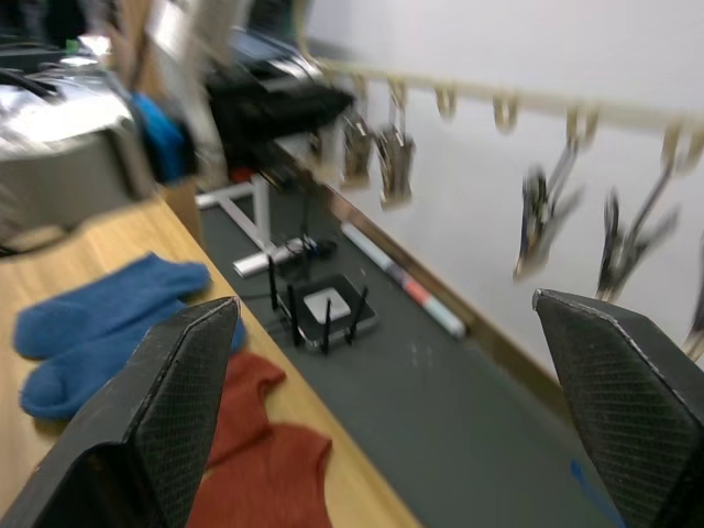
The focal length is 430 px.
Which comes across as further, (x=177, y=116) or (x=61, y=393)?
(x=61, y=393)

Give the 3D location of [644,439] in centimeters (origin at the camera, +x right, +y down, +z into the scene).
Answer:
(4.7, 2.9, 6.8)

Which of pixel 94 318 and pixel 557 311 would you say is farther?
pixel 94 318

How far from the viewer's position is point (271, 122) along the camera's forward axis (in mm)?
247

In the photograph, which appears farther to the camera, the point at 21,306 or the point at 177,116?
the point at 21,306

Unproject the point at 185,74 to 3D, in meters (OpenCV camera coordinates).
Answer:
(-0.085, -0.095, 0.216)

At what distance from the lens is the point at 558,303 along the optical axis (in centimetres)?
9.8

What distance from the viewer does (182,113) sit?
0.229 metres

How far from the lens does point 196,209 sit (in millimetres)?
641

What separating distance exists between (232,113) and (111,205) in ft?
0.274

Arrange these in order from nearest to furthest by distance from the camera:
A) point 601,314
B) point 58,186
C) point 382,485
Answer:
point 601,314 → point 58,186 → point 382,485

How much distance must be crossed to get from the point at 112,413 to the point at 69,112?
213 millimetres

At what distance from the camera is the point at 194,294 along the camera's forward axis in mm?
459

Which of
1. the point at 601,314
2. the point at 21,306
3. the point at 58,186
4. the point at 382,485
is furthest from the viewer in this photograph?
the point at 21,306

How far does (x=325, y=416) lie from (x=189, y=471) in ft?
0.936

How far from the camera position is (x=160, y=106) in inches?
9.28

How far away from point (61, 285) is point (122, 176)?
11.14 inches

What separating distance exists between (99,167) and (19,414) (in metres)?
0.238

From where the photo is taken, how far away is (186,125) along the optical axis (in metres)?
0.232

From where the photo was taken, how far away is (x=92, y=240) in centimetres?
49.7

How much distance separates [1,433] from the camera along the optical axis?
0.314 metres

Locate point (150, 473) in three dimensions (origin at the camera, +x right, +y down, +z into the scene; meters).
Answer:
(-0.029, 0.031, 0.061)
